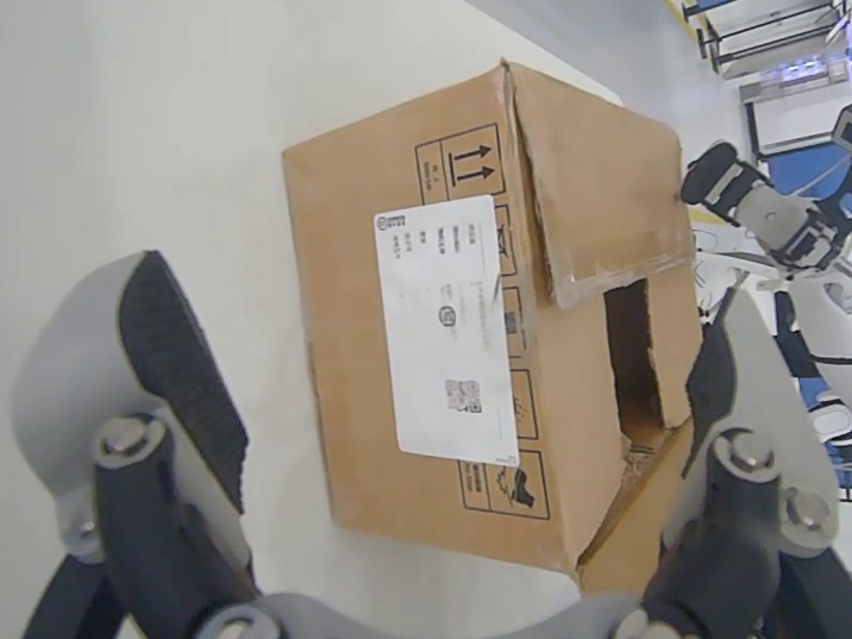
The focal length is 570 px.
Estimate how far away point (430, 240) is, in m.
0.298
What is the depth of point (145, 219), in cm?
28.1
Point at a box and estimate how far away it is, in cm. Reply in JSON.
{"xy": [493, 242], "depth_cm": 27.7}
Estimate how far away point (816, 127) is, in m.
5.180
